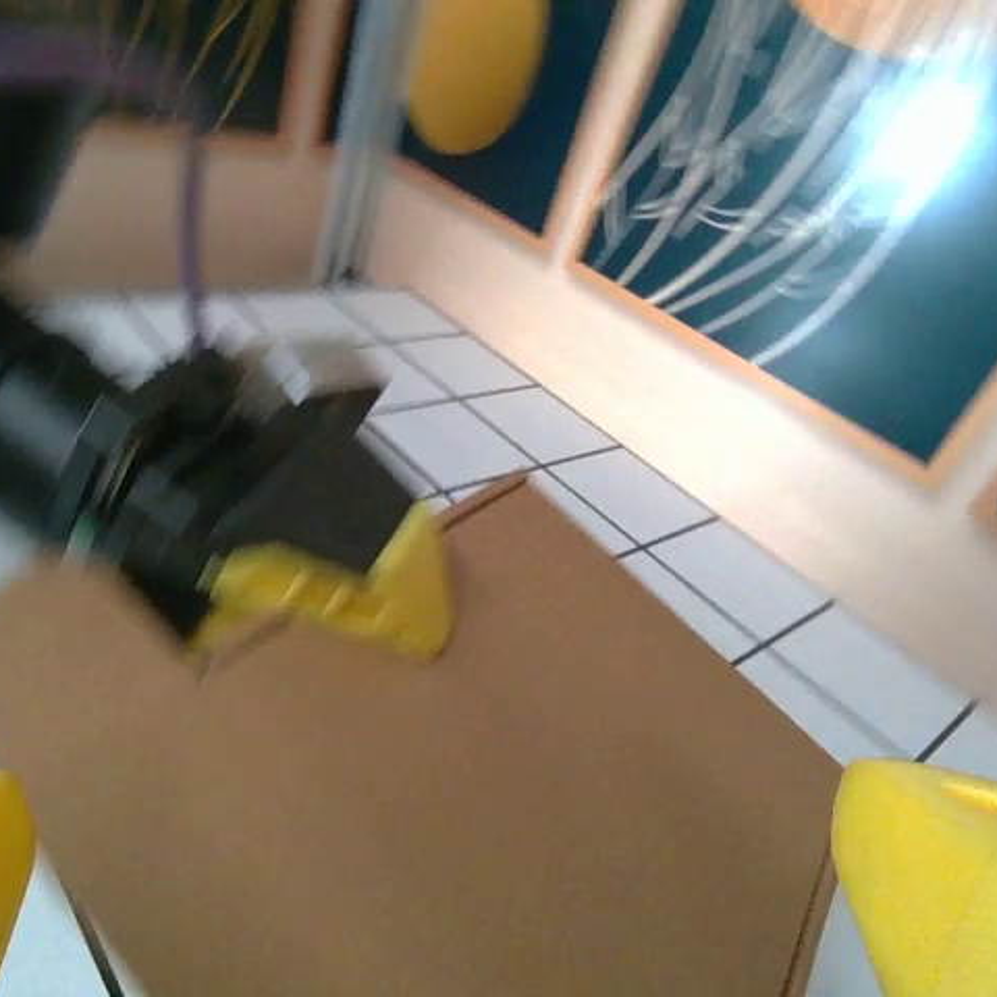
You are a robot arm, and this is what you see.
Can you confirm the cardboard at (568,809) lies to the right of the end effector? (Y/N) Y
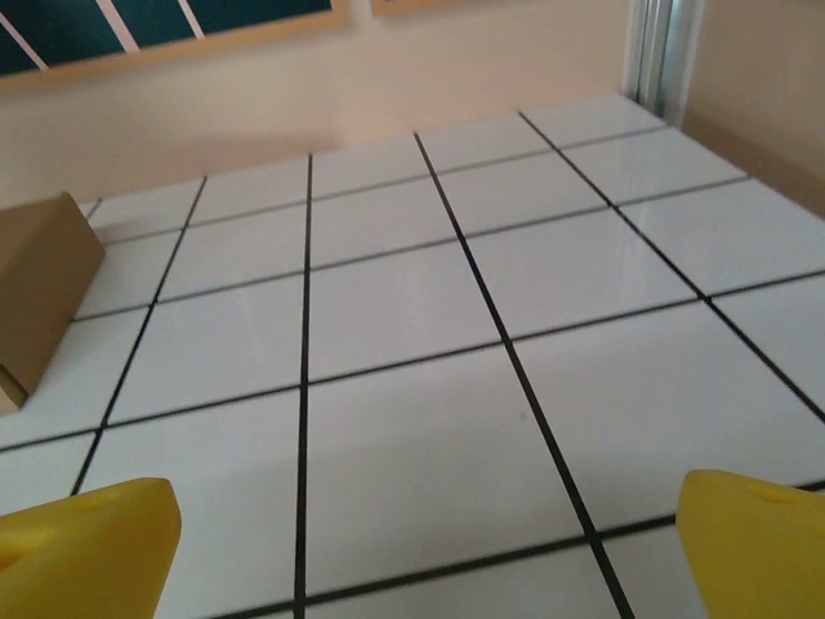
Can you confirm the box at (49,248) lies to the right of the end effector? (Y/N) N
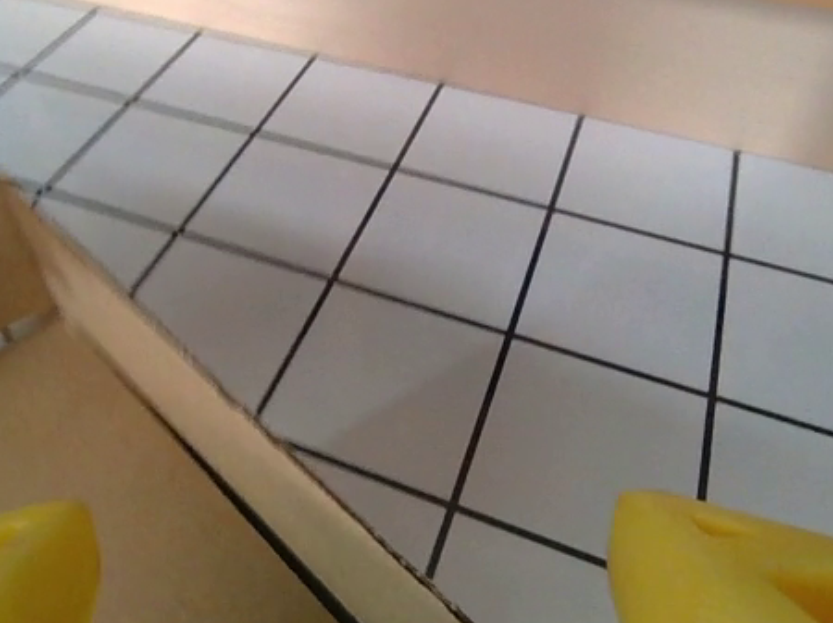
Can you confirm the cardboard at (248,590) lies to the right of the end effector? (Y/N) N
